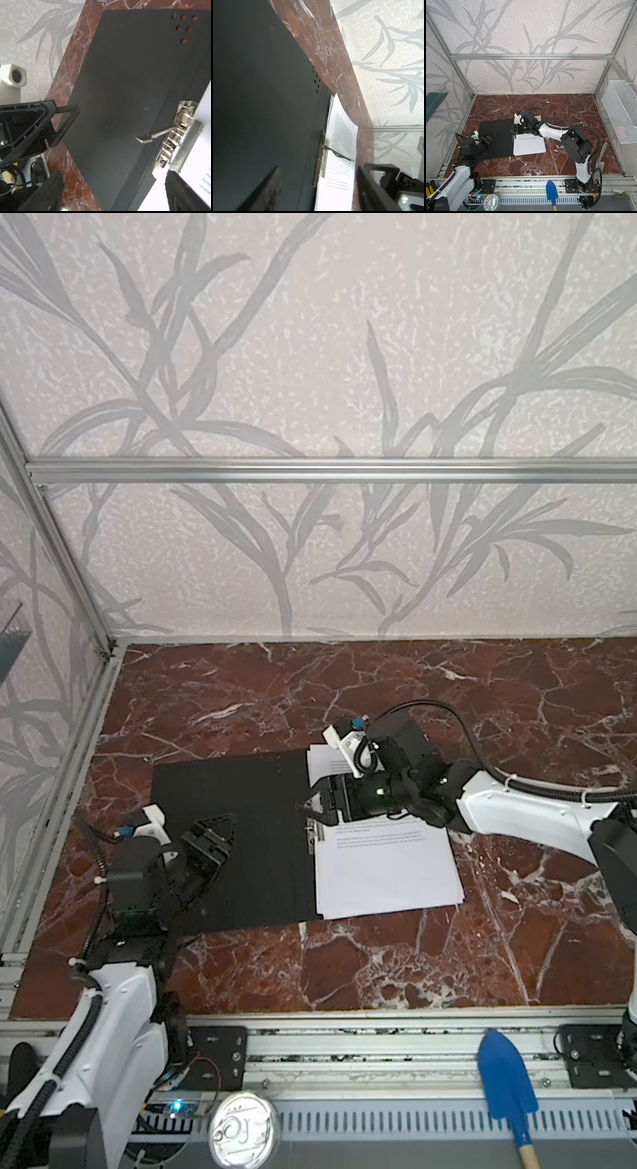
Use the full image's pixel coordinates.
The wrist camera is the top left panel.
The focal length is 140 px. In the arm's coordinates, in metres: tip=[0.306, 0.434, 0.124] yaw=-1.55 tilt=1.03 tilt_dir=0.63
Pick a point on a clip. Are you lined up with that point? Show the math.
Clip: pixel (181, 135)
Going straight down, the gripper lands at: (171, 162)
Offset right in the picture ≈ 0.016 m
Offset up in the picture ≈ 0.029 m
Picture right, in the arm's axes = (cos(yaw), sin(yaw)) = (cos(-1.55), sin(-1.55)) = (0.021, -1.000)
Picture up, in the arm's axes = (-sin(yaw), cos(yaw)) = (1.000, 0.021)
Move = offset right × picture right + offset up × picture up = 0.016 × (0.021, -1.000) + 0.029 × (1.000, 0.021) = (0.029, -0.015) m
New position = tip + move = (0.306, 0.434) + (0.029, -0.015) = (0.335, 0.419) m
Distance to move = √(0.029² + (-0.015)²) = 0.033 m
Lined up (within 0.02 m)? 0.033 ≥ 0.02, so no
